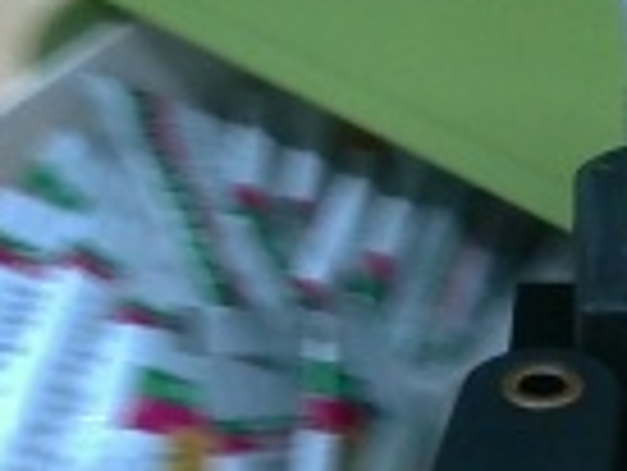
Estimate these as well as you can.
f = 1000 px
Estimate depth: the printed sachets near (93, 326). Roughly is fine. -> ~23 cm.
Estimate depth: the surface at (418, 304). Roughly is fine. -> ~21 cm.
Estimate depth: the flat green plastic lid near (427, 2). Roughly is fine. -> ~23 cm.
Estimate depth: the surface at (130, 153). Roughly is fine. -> ~24 cm.
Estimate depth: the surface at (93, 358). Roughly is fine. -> ~23 cm.
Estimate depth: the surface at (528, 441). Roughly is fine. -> ~7 cm.
